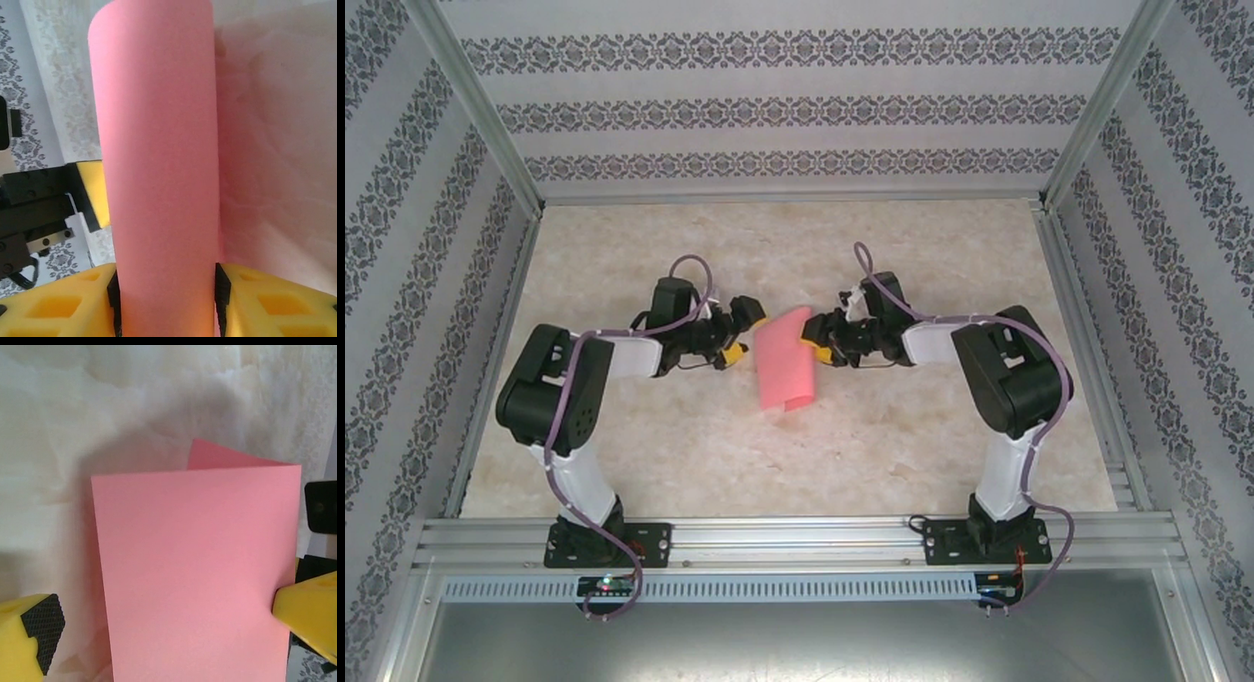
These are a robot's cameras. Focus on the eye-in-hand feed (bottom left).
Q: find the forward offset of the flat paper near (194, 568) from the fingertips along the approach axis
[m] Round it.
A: 0.03 m in the pointing direction.
